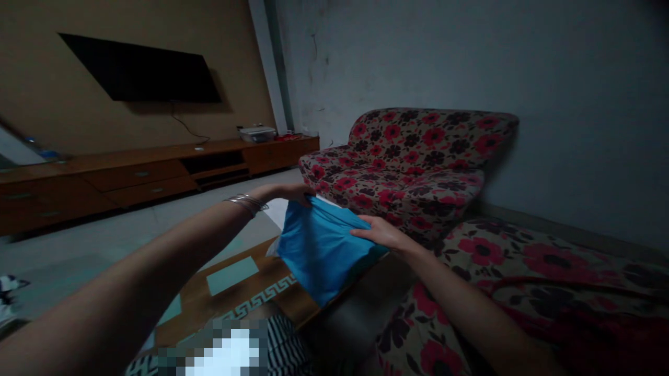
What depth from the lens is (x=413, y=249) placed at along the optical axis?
0.883 feet

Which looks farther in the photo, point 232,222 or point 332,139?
point 332,139

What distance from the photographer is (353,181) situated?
1091mm

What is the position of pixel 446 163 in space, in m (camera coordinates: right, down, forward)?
(0.731, -0.262, 1.088)

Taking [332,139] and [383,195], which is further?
[332,139]

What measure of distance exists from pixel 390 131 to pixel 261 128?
1618 mm

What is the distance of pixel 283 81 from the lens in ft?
6.401

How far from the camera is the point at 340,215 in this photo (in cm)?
35.5

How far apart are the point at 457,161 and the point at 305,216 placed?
3.614 ft

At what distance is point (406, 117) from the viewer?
119.4cm

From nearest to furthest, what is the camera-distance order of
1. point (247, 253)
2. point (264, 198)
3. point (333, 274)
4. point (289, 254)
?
1. point (264, 198)
2. point (333, 274)
3. point (289, 254)
4. point (247, 253)

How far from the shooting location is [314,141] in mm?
2248

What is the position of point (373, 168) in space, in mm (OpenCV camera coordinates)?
(293, -262, 1304)

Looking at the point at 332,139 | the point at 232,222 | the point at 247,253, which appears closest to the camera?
the point at 232,222

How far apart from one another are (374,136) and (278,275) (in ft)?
4.689

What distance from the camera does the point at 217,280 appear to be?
45.8 cm

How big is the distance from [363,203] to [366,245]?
729 millimetres

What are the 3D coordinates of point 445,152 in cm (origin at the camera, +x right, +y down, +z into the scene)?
(71.5, -36.0, 107.0)

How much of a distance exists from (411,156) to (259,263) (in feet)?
4.299

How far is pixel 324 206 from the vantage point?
380mm

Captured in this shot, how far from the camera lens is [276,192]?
1.037ft

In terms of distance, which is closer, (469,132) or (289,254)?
(289,254)

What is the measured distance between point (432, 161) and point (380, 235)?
1119 mm
